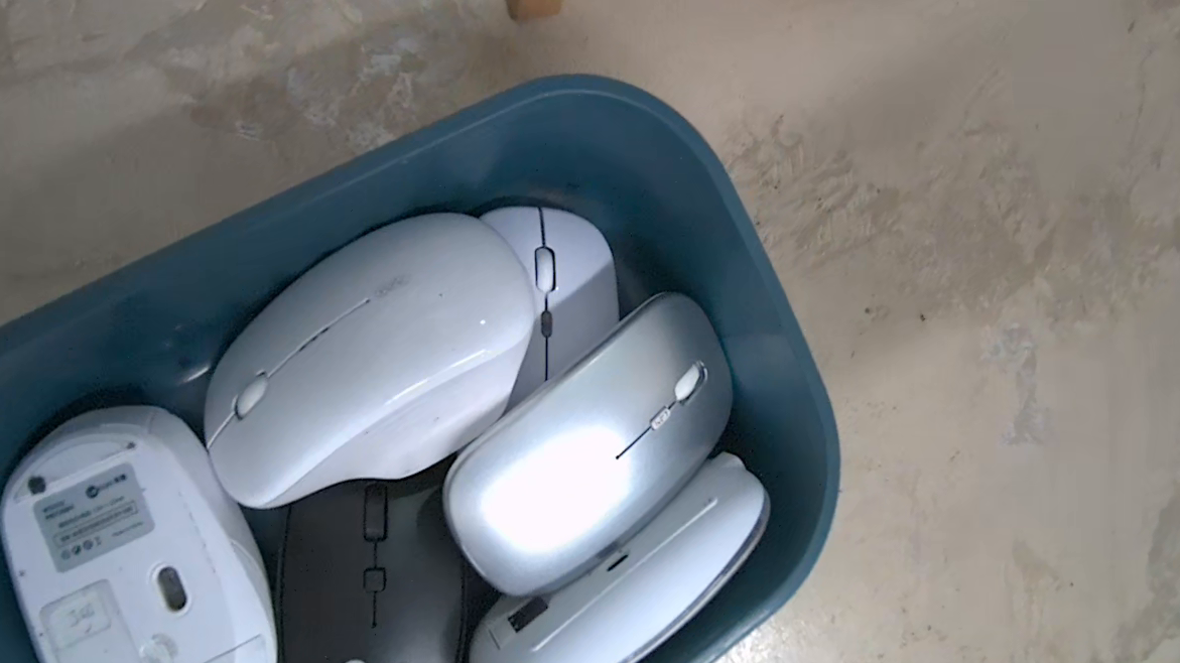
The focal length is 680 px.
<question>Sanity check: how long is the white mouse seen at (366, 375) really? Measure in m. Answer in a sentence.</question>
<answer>Based on the photo, the length of the white mouse seen at (366, 375) is estimated at 0.104 m.</answer>
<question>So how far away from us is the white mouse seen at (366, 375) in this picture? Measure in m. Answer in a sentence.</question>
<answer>From the viewpoint of this photo, the white mouse seen at (366, 375) is 0.191 m away.</answer>
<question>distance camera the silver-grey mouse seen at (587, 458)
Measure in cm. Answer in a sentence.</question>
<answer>The distance between the lens and the silver-grey mouse seen at (587, 458) is 21.8 cm.</answer>
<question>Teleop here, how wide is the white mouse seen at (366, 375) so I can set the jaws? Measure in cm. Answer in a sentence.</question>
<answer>In reality, the white mouse seen at (366, 375) is 6.4 cm wide.</answer>
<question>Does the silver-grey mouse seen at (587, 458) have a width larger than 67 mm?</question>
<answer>no</answer>
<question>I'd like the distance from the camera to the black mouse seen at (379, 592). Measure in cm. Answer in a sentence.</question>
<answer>The black mouse seen at (379, 592) appears at a camera distance of 20.8 cm.</answer>
